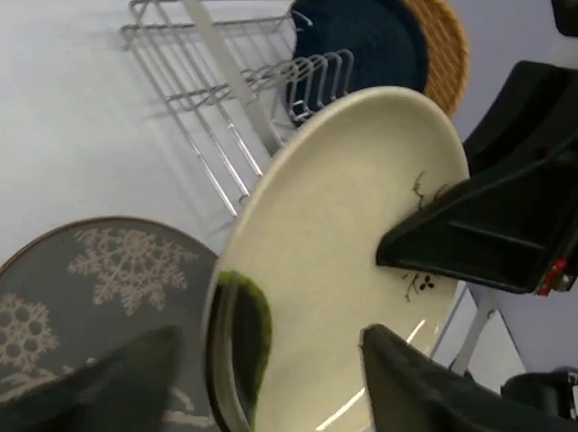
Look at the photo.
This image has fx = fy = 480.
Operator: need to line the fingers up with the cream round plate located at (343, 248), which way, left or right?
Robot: Right.
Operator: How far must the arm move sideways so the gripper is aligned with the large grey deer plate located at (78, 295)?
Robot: Left by 0.122 m.
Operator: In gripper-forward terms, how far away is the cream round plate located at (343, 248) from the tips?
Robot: About 0.048 m.
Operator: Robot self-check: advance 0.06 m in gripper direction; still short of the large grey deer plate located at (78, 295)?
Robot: Yes.
